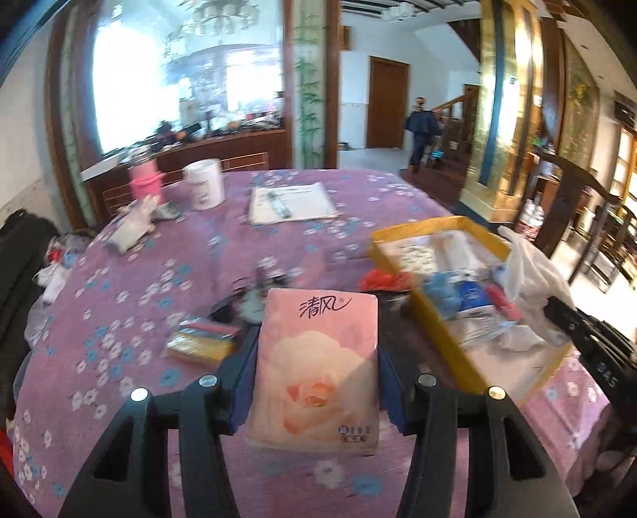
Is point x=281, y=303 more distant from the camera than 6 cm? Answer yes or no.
yes
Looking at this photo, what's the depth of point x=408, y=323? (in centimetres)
Around 28.0 cm.
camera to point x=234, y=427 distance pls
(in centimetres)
The depth is 6.5 cm.
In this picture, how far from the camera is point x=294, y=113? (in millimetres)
1070 mm.
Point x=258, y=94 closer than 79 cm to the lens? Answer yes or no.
no
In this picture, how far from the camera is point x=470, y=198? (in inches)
Around 74.9 in.
